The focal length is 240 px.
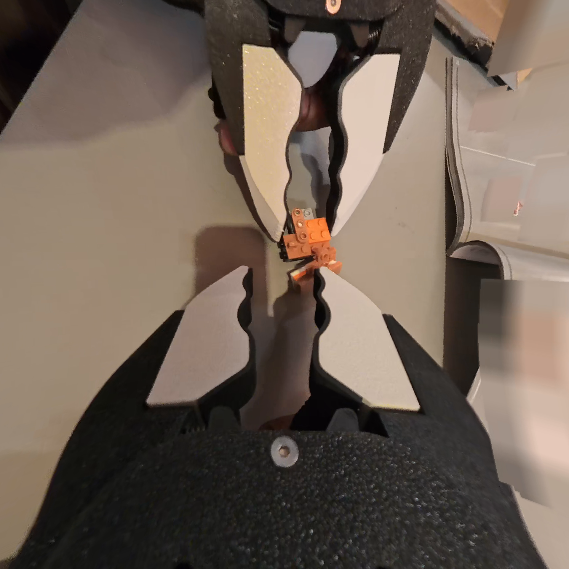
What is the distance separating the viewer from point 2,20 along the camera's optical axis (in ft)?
0.452

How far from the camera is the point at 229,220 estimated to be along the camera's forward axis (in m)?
0.168

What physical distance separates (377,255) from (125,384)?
0.172 m

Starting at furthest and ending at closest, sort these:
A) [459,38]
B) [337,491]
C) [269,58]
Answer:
[459,38]
[269,58]
[337,491]

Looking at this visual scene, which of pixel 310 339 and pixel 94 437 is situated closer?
pixel 94 437

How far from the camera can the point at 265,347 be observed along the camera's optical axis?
6.31 inches

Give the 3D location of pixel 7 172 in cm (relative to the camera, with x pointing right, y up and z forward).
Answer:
(-17.0, 6.9, 14.7)

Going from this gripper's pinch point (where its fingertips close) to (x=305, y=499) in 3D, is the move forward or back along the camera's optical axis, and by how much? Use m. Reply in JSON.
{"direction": "back", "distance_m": 0.101}

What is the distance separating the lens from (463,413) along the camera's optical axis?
62 millimetres

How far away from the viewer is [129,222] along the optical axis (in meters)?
0.156

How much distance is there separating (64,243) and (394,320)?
19.1 cm

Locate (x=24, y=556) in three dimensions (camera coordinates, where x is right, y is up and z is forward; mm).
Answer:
(-43, -45, 40)

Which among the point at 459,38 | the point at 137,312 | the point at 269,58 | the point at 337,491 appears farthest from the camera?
the point at 459,38

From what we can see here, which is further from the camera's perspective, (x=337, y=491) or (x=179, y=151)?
(x=179, y=151)

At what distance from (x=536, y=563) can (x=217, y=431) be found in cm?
6.2

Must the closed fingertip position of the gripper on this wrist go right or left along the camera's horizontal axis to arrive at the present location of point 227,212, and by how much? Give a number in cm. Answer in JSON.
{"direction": "left", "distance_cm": 4.0}

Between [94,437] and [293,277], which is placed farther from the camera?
[293,277]

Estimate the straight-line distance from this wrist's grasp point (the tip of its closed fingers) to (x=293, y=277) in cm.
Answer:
1.6

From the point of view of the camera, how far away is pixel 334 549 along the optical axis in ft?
0.126

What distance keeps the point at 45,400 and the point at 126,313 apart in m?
0.062

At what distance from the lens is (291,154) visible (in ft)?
0.599

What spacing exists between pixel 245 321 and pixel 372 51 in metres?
0.134

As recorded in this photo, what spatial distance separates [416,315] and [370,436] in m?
0.154

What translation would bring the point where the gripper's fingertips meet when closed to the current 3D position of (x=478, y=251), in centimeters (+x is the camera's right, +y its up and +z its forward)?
(14.9, 1.7, 3.9)

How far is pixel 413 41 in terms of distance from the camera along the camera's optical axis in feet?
0.347

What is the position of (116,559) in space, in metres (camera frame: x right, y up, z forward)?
(-0.026, -0.043, 0.037)

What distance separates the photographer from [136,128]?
165 mm
